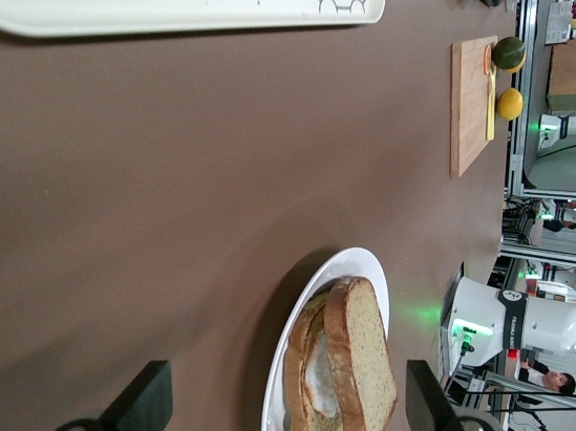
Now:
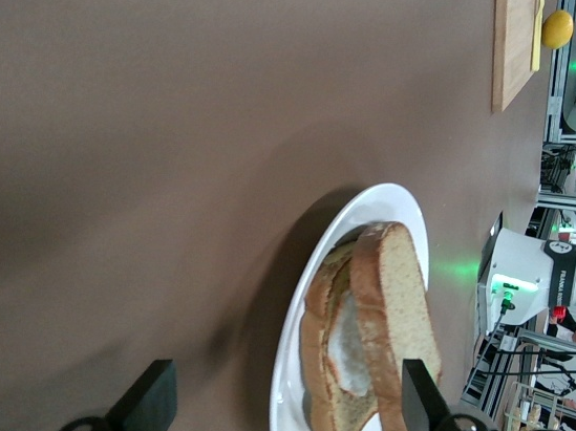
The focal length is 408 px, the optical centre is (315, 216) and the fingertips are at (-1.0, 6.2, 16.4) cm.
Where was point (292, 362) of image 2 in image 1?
[277, 389]
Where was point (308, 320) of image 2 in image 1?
[291, 353]
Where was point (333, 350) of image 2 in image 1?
[309, 377]
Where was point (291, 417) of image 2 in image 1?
out of view
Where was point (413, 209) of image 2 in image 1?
[376, 266]
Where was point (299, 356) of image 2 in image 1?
[283, 382]
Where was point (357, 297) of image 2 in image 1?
[328, 335]
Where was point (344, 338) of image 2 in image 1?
[318, 368]
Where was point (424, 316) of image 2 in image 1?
[382, 352]
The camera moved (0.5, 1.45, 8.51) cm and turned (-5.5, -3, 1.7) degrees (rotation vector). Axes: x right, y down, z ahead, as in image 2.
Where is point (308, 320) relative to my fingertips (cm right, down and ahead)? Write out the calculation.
In image 1: (291, 353)
Lens distortion: small
Corrected for the turn = (291, 353) rotated by (5.5, 3, -1.7) degrees = (316, 311)
Disparity in y = 311 − 320 = -9 px, too small to triangulate
Depth ≈ 24.3 cm
Right of the camera = (x − centre x) × depth / focal length = (308 − 315) × 24.3 / 408 = -0.4 cm
Down from the camera = (y − centre y) × depth / focal length = (320 − 216) × 24.3 / 408 = 6.2 cm
Offset = (right, down, depth) − fingertips = (-0.4, 6.2, 24.3) − (-1.0, 6.2, 16.4) = (0.6, 0.0, 7.9) cm
Between the fingers? no
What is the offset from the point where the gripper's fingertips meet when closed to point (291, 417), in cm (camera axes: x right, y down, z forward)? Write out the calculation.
In image 1: out of view, so can't triangulate
Depth ≈ 25.4 cm
Right of the camera ≈ -1.5 cm
Down from the camera ≈ 12.7 cm
Offset = (right, down, depth) − fingertips = (-1.5, 12.7, 25.4) − (-1.0, 6.2, 16.4) = (-0.5, 6.5, 9.0) cm
Between the fingers? no
